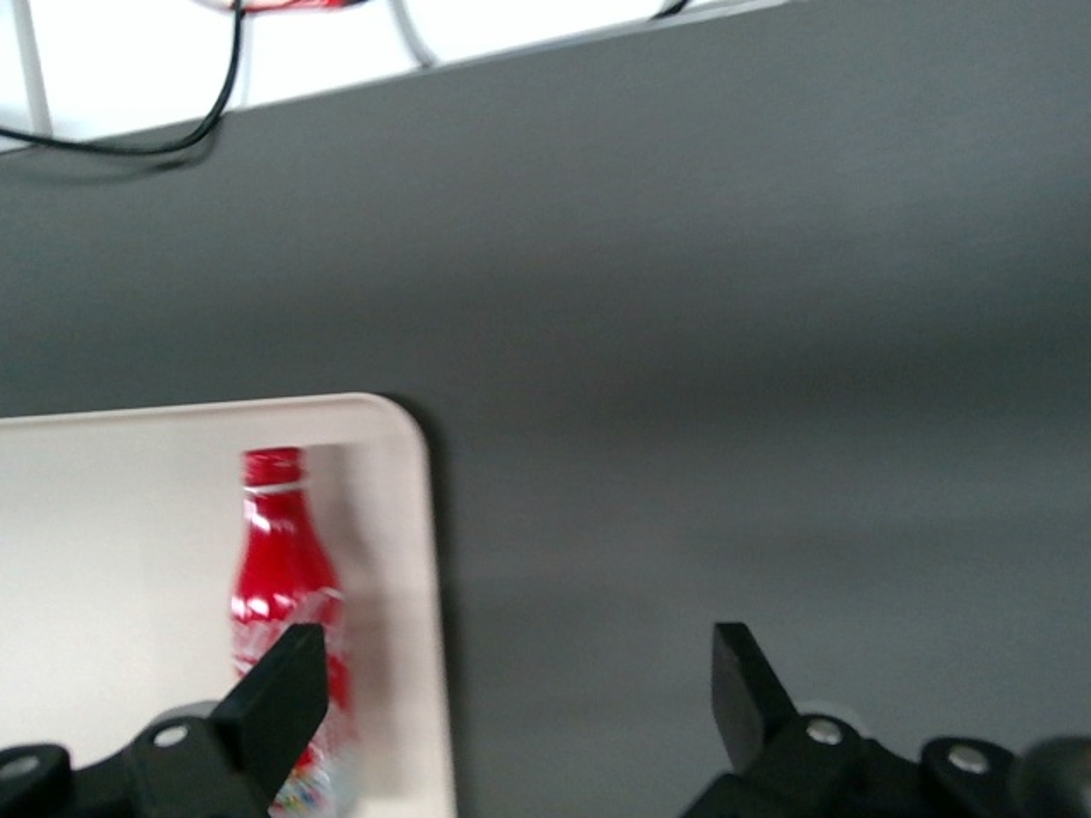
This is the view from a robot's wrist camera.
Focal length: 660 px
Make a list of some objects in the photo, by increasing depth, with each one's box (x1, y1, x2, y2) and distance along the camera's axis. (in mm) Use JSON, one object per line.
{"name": "red bottle", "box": [230, 448, 355, 818], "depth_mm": 299}
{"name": "white plastic tray", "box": [0, 394, 455, 818], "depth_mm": 362}

